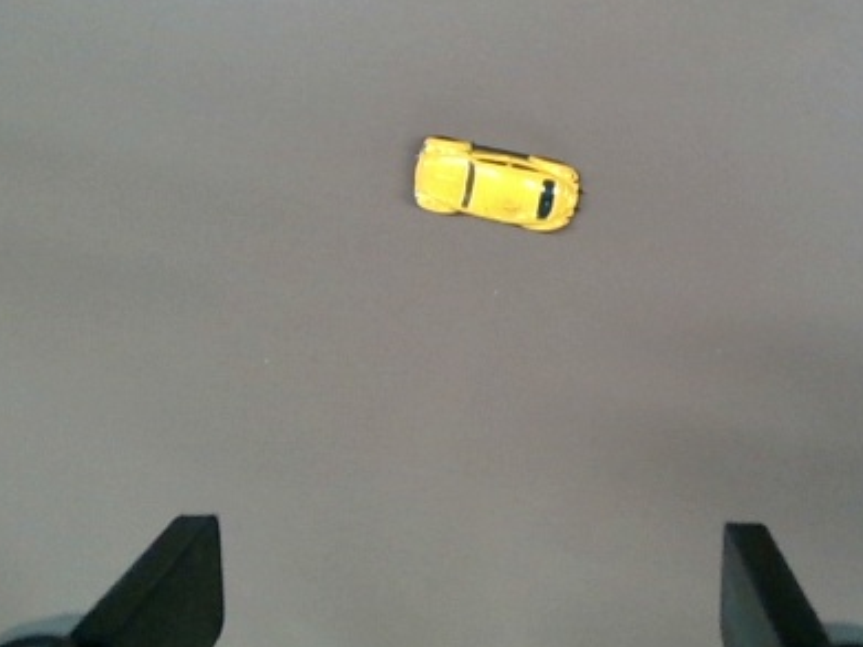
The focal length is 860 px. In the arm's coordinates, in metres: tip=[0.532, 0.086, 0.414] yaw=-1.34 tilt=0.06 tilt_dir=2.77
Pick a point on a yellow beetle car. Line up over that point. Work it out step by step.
Yellow beetle car: at (464, 179)
Spot straight below the gripper: (533, 221)
Offset right in the picture ~ -0.043 m
Offset up in the picture ~ 0.027 m
Picture right, in the arm's axes = (cos(yaw), sin(yaw)) = (cos(-1.34), sin(-1.34)) = (0.229, -0.973)
Picture up, in the arm's axes = (-sin(yaw), cos(yaw)) = (0.973, 0.229)
Move = offset right * picture right + offset up * picture up = -0.043 * (0.229, -0.973) + 0.027 * (0.973, 0.229) = (0.016, 0.048) m
New position = tip + move = (0.532, 0.086) + (0.016, 0.048) = (0.548, 0.134) m
Length of the move = sqrt(0.016**2 + 0.048**2) = 0.051 m
Lined up before the move (within 0.02 m)? 0.051 >= 0.02, so no
